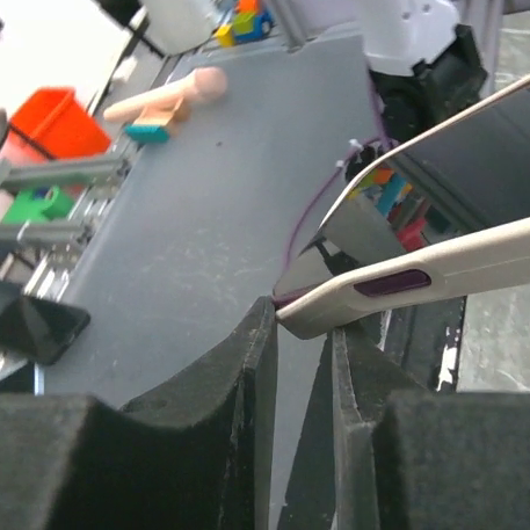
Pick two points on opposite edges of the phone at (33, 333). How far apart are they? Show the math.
True span: about 6.9 cm
Edge pixels: (24, 355), (48, 300)
Span in pixels = sqrt((48 - 24)^2 + (355 - 300)^2) = 60 px
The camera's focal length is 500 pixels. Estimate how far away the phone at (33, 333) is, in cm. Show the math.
Depth = focal length * true span / span in pixels = 500 * 6.9 / 60 = 57.5 cm
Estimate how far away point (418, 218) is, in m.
0.12
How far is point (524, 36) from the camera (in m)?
0.59
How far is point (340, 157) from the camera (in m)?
0.59
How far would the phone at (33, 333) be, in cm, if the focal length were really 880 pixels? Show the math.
Depth = focal length * true span / span in pixels = 880 * 6.9 / 60 = 101.2 cm
